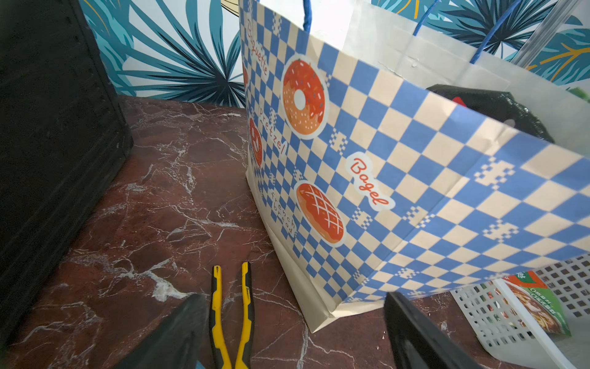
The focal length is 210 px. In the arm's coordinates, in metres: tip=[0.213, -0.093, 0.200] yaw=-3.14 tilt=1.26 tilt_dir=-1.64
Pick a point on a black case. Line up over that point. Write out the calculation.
Black case: at (66, 142)
Where the gripper would land: (254, 361)
Error right in the picture ≈ -0.255 m
Error up in the picture ≈ 0.171 m
Picture right, in the arm's axes = (cos(yaw), sin(yaw)) = (cos(-3.14), sin(-3.14)) = (-1.000, -0.002)
Picture up, in the arm's axes = (-sin(yaw), cos(yaw)) = (0.002, -1.000)
Move = error right * picture right + error up * picture up = -0.255 * (-1.000, -0.002) + 0.171 * (0.002, -1.000) = (0.255, -0.170) m
Goal = tip + move = (0.213, -0.093) + (0.255, -0.170) = (0.468, -0.263) m
Length of the move = sqrt(0.255^2 + (-0.170)^2) = 0.306 m
Lined up to begin with (within 0.02 m)? 0.306 >= 0.02, so no
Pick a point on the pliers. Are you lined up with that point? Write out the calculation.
Pliers: at (216, 332)
Where the gripper would land: (254, 361)
Error right in the picture ≈ -0.047 m
Error up in the picture ≈ 0.022 m
Picture right, in the arm's axes = (cos(yaw), sin(yaw)) = (cos(-3.14), sin(-3.14)) = (-1.000, -0.002)
Picture up, in the arm's axes = (-sin(yaw), cos(yaw)) = (0.002, -1.000)
Move = error right * picture right + error up * picture up = -0.047 * (-1.000, -0.002) + 0.022 * (0.002, -1.000) = (0.047, -0.022) m
Goal = tip + move = (0.213, -0.093) + (0.047, -0.022) = (0.260, -0.115) m
Length of the move = sqrt(0.047^2 + (-0.022)^2) = 0.052 m
Lined up (within 0.02 m)? 0.052 >= 0.02, so no
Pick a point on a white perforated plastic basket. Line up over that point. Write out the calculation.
White perforated plastic basket: at (513, 337)
Where the gripper would land: (254, 361)
Error right in the picture ≈ 0.301 m
Error up in the picture ≈ 0.022 m
Picture right, in the arm's axes = (cos(yaw), sin(yaw)) = (cos(-3.14), sin(-3.14)) = (-1.000, -0.002)
Picture up, in the arm's axes = (-sin(yaw), cos(yaw)) = (0.002, -1.000)
Move = error right * picture right + error up * picture up = 0.301 * (-1.000, -0.002) + 0.022 * (0.002, -1.000) = (-0.301, -0.023) m
Goal = tip + move = (0.213, -0.093) + (-0.301, -0.023) = (-0.088, -0.116) m
Length of the move = sqrt((-0.301)^2 + (-0.023)^2) = 0.302 m
Lined up to begin with (within 0.02 m)? 0.302 >= 0.02, so no
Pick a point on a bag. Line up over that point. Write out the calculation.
Bag: at (408, 197)
Where the gripper would land: (254, 361)
Error right in the picture ≈ 0.056 m
Error up in the picture ≈ 0.043 m
Picture right, in the arm's axes = (cos(yaw), sin(yaw)) = (cos(-3.14), sin(-3.14)) = (-1.000, -0.002)
Picture up, in the arm's axes = (-sin(yaw), cos(yaw)) = (0.002, -1.000)
Move = error right * picture right + error up * picture up = 0.056 * (-1.000, -0.002) + 0.043 * (0.002, -1.000) = (-0.056, -0.043) m
Goal = tip + move = (0.213, -0.093) + (-0.056, -0.043) = (0.157, -0.136) m
Length of the move = sqrt((-0.056)^2 + (-0.043)^2) = 0.071 m
Lined up to begin with (within 0.02 m)? 0.071 >= 0.02, so no
